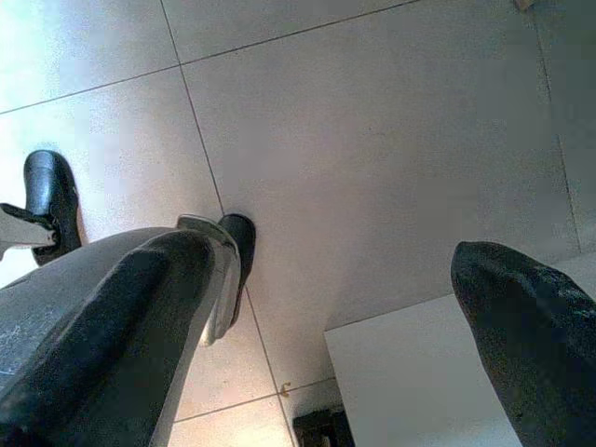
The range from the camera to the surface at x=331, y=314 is 61 centimeters.
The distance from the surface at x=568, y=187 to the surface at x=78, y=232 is 77 centimeters.
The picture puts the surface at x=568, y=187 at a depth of 61 centimeters.
